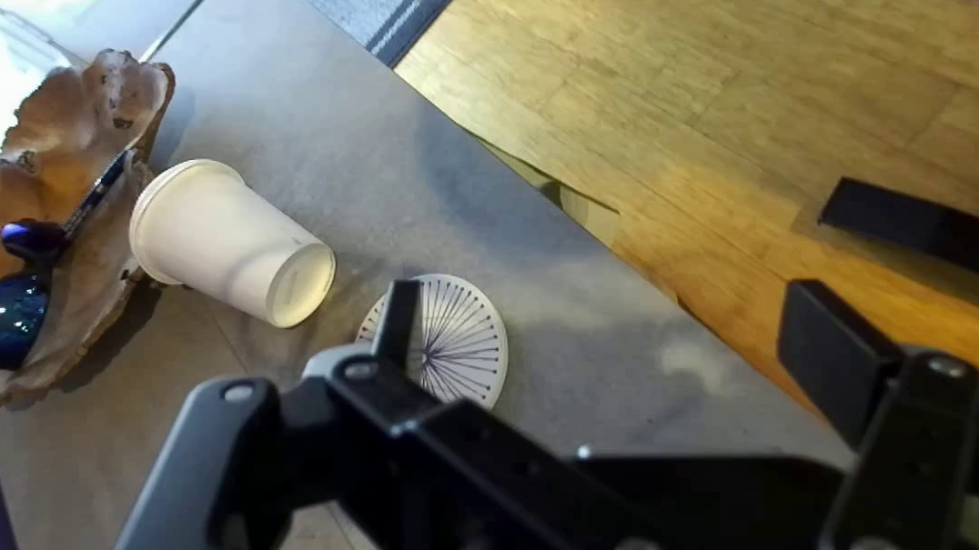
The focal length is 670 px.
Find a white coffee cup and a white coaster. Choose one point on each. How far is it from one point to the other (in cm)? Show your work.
White coffee cup: pixel (232, 246), depth ≈ 40.5 cm
White coaster: pixel (468, 340), depth ≈ 37.9 cm
Gap in the image plane ≈ 15.3 cm
Depth gap = 40.5 - 37.9 = 2.6 cm
Total distance = sqrt(gap in the image plane^2 + depth gap^2) = sqrt(15.3^2 + 2.6^2) = 15.5 cm
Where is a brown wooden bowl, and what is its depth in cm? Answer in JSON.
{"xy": [53, 123], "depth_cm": 61.0}
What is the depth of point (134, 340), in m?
0.512
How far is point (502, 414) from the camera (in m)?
0.361
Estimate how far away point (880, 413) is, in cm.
9.5
